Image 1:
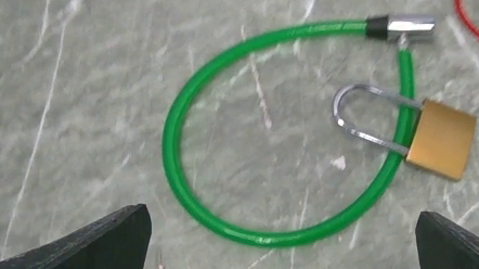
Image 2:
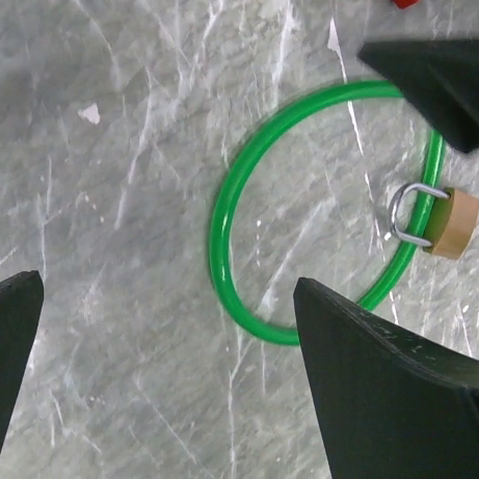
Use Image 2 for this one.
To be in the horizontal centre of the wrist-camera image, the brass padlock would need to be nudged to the left.
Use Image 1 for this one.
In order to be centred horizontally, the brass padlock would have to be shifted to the left.
